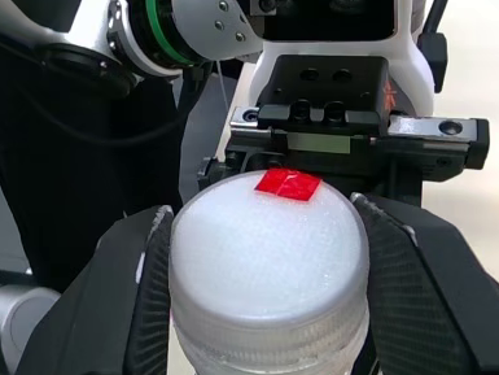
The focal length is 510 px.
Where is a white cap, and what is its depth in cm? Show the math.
Position in the image: (268, 269)
Opposite edges: (170, 289), (366, 285)
Size in pixels = sqrt((366 - 170)^2 + (289 - 285)^2) = 196 px
Real size: about 3.3 cm
Depth = focal length * real size / size in pixels = 510 * 3.3 / 196 = 8.6 cm
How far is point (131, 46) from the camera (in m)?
0.29
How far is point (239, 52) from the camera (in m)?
0.28
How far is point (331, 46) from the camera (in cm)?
14.7
